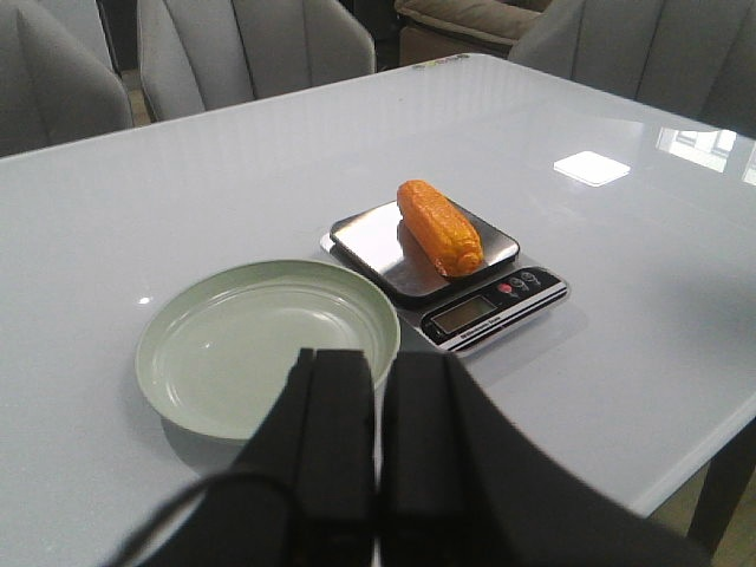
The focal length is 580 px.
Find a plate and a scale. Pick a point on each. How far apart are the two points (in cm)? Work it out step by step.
Plate: pixel (219, 349), depth ≈ 46.4 cm
Scale: pixel (470, 310), depth ≈ 47.7 cm
Gap in the image plane ≈ 20.6 cm
Depth gap = 47.7 - 46.4 = 1.3 cm
Straight-line distance = √(gap in the image plane² + depth gap²) = √(20.6² + 1.3²) = 20.6 cm
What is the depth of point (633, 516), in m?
0.07
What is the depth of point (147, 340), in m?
0.44
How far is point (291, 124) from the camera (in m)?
0.87
